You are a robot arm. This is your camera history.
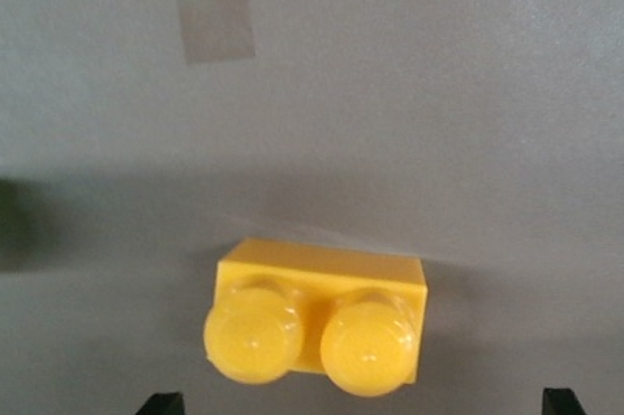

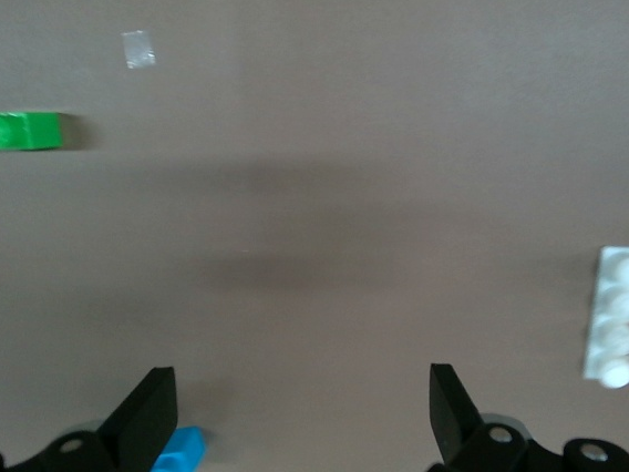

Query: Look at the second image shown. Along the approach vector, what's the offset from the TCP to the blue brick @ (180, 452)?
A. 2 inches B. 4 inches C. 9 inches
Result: C
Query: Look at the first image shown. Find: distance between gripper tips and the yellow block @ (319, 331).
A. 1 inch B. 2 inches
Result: A
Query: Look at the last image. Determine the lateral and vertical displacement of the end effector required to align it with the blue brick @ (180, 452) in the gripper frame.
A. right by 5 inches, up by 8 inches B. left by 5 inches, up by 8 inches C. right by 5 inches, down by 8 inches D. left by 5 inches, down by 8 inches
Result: D
